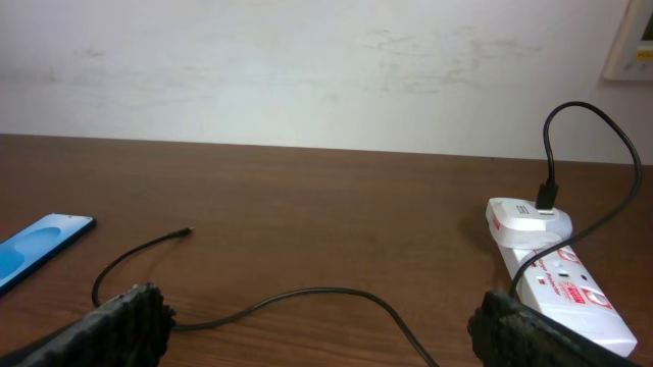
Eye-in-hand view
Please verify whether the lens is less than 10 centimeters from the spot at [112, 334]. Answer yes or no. Yes.
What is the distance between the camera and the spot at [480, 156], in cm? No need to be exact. 60
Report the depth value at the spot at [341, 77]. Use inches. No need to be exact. 23
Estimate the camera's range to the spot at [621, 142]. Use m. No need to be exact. 0.55
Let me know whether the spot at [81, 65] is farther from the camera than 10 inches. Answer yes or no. Yes.
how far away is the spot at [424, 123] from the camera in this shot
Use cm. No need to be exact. 59
